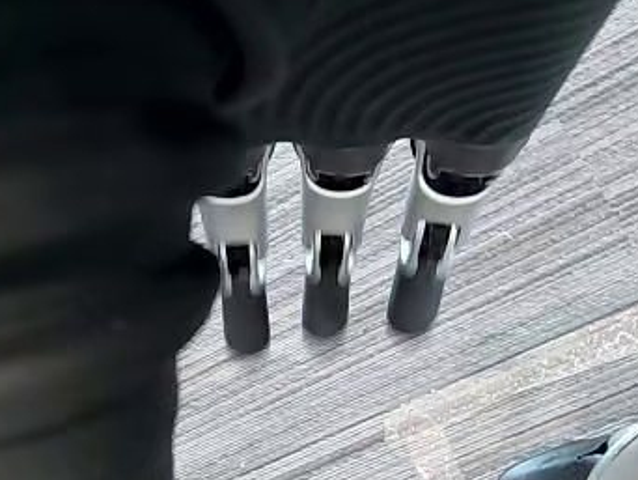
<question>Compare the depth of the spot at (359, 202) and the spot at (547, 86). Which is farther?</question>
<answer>the spot at (359, 202)</answer>
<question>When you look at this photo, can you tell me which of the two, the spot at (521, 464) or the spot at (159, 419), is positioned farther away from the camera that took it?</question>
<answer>the spot at (521, 464)</answer>
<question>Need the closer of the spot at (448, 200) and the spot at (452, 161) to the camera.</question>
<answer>the spot at (452, 161)</answer>
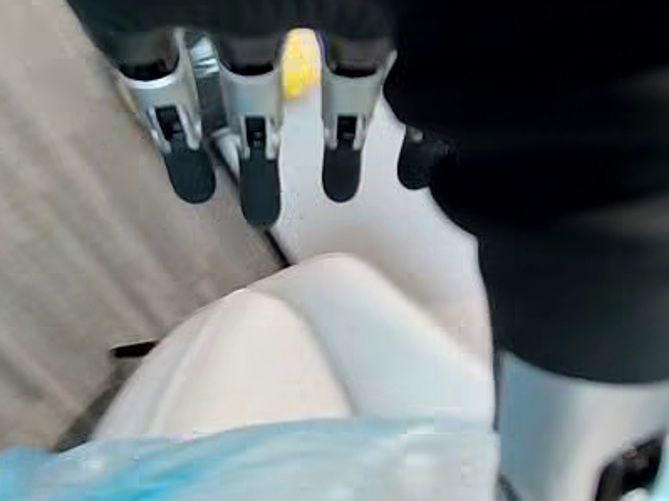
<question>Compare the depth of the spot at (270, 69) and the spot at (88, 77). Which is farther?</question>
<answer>the spot at (88, 77)</answer>
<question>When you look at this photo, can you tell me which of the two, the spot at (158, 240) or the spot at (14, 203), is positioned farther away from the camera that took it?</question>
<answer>the spot at (158, 240)</answer>
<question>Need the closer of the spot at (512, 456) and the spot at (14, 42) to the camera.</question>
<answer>the spot at (512, 456)</answer>
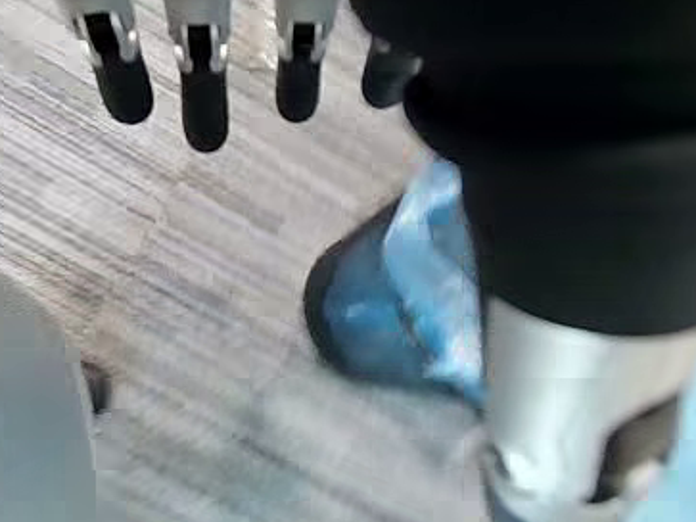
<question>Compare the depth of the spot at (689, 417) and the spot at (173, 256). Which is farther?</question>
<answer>the spot at (173, 256)</answer>
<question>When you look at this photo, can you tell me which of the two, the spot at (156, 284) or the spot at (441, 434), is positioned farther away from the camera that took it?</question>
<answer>the spot at (441, 434)</answer>
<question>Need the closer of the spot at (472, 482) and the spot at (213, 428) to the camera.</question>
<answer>the spot at (213, 428)</answer>
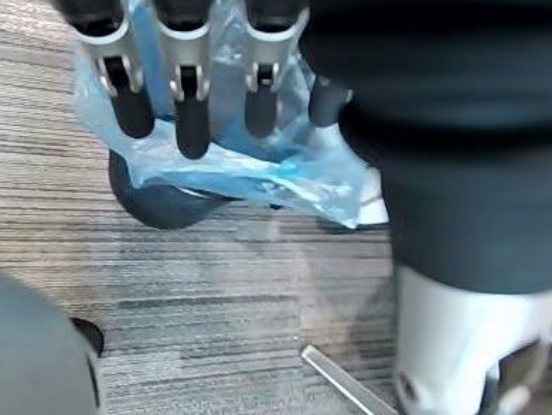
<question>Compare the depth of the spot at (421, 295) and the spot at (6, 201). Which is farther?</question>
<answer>the spot at (6, 201)</answer>
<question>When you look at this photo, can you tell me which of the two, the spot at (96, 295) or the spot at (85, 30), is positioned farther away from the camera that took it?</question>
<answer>the spot at (96, 295)</answer>
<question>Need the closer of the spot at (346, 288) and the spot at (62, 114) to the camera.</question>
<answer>the spot at (62, 114)</answer>
